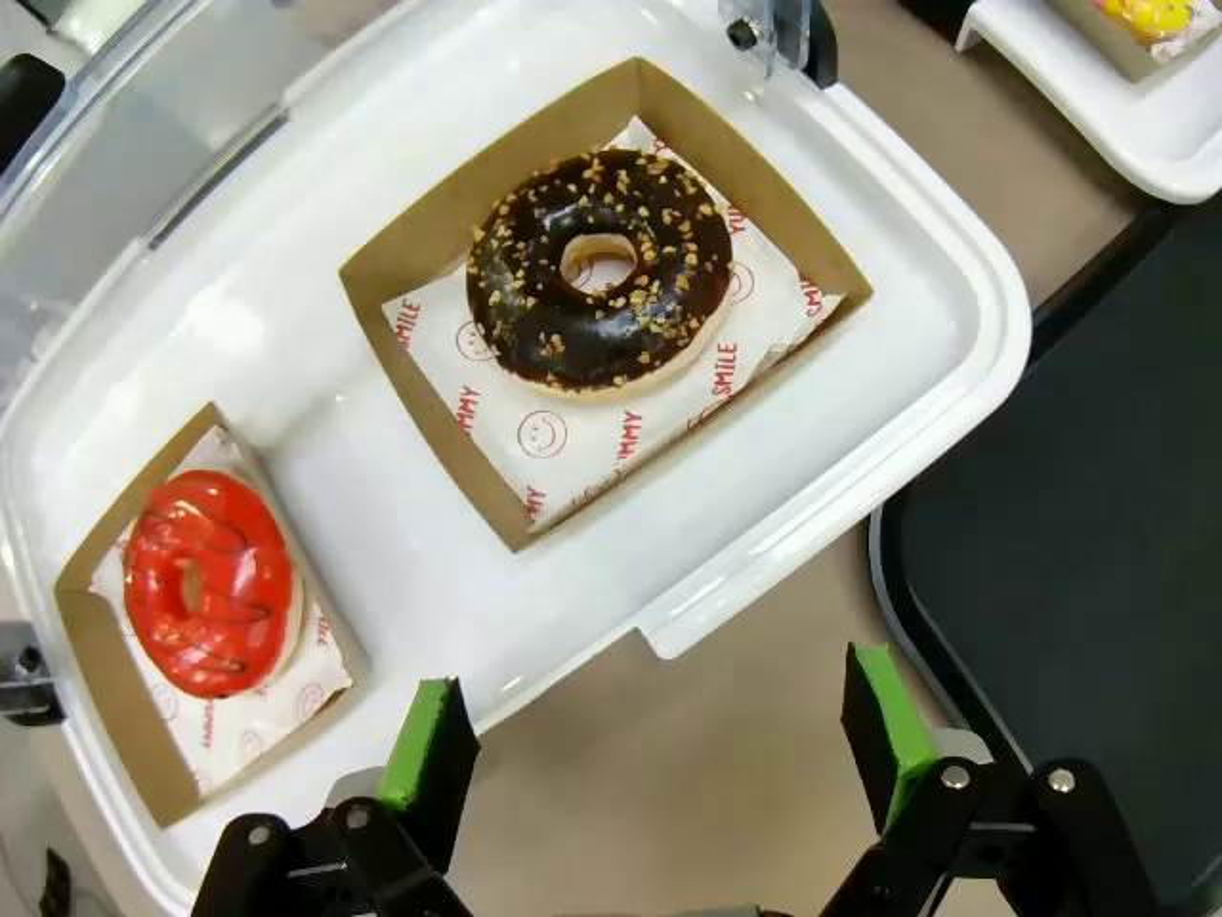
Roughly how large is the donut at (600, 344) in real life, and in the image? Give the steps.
True span ~ 8.8 cm
Edge pixels: (486, 340), (716, 212)
Span in pixels = sqrt((716 - 486)**2 + (340 - 212)**2) = 263 px
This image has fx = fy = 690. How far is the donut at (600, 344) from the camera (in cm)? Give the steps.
Distance from the camera = focal length * true span / span in pixels = 690 * 8.8 / 263 = 23.1 cm
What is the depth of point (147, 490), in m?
0.27
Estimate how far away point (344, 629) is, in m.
0.24
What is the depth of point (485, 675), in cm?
24.5
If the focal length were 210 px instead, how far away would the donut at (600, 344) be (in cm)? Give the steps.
Distance from the camera = focal length * true span / span in pixels = 210 * 8.8 / 263 = 7.0 cm
